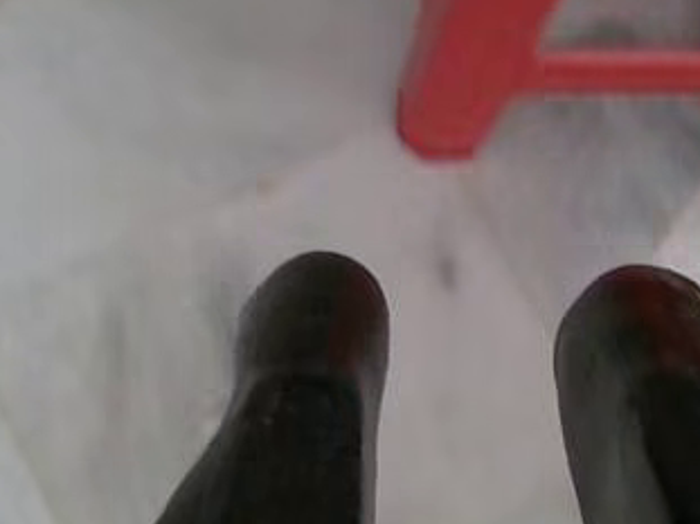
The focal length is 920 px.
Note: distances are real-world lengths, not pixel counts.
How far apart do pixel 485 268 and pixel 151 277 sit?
247 mm

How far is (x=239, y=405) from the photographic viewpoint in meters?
0.087

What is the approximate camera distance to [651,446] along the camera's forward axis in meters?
0.070

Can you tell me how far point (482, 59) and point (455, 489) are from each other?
0.296m

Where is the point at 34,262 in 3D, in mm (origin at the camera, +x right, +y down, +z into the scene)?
(-228, 1, 684)

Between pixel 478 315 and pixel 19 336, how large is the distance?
13.03 inches

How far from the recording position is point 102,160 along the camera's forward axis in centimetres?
71.4

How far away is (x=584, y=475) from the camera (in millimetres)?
89

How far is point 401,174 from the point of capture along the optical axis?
715 millimetres

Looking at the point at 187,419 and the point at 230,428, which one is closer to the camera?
the point at 230,428

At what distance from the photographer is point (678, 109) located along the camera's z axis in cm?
74.3

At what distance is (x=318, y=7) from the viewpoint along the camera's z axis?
30.76 inches

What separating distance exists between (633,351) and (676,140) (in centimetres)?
70.3

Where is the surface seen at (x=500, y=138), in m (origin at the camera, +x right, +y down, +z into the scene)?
(0.121, -0.098, 0.727)

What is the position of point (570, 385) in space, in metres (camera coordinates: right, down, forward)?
(0.024, 0.013, 0.097)

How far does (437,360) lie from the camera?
0.670 m

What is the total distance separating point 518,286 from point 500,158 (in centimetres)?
10.6

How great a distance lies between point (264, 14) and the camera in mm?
780

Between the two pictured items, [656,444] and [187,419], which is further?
[187,419]

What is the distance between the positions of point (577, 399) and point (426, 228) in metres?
0.610
